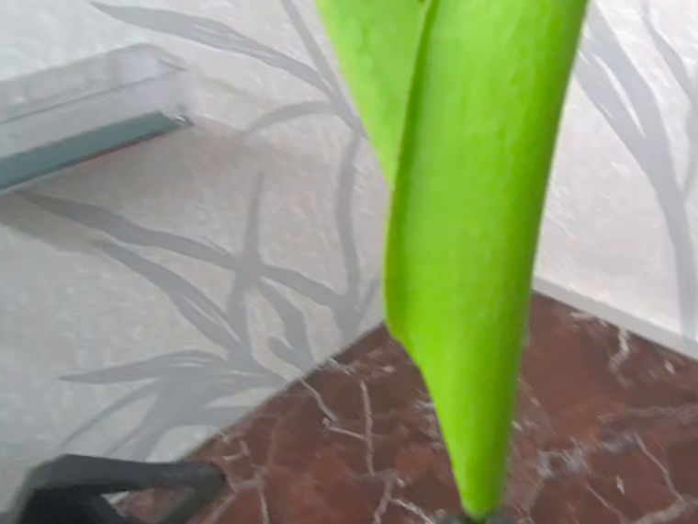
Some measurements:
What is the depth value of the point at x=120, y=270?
77.3 centimetres
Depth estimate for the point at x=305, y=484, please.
65.4 centimetres
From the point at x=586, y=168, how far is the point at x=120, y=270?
53.8 centimetres
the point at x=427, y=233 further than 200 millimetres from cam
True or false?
false
